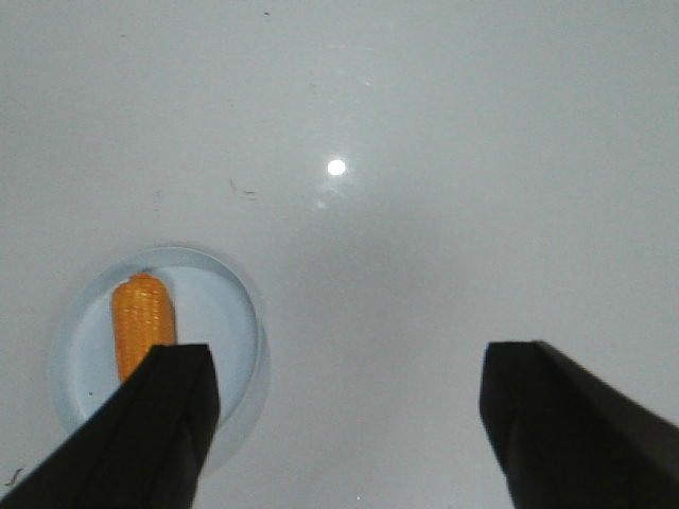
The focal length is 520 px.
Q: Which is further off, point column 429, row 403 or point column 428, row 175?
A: Point column 428, row 175 lies farther out.
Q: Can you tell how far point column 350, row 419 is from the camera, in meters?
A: Roughly 0.427 m.
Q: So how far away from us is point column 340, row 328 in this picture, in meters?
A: Point column 340, row 328 sits about 0.452 m away.
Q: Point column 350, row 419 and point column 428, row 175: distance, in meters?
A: Somewhere around 0.230 m.
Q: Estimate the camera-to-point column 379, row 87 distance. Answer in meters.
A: Around 0.532 m.
